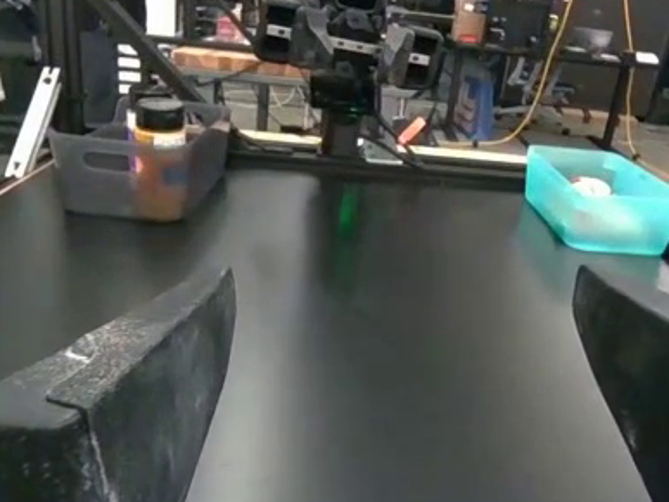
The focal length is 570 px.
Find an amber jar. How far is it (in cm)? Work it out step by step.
Location: (158, 134)
Opposite edges: (159, 97), (159, 220)
Apparent span = 220 - 97 = 123 px
Physical span: about 11.8 cm
Depth = focal length * physical span / apparent span = 570 * 11.8 / 123 = 54.7 cm
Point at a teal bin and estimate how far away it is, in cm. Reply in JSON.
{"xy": [623, 222], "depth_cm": 58.0}
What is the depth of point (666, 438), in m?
0.083
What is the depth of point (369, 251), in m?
0.543
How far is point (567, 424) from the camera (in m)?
0.346
